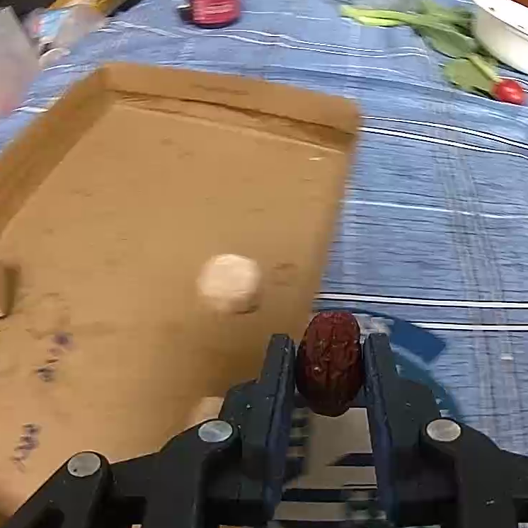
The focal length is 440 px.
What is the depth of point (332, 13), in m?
0.464
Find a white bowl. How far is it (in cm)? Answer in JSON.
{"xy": [517, 35], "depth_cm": 38.0}
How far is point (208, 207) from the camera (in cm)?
24.9
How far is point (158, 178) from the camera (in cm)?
26.0
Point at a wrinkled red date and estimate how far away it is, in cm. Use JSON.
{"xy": [329, 361], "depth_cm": 11.2}
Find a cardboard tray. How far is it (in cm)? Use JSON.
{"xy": [148, 173], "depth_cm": 26.3}
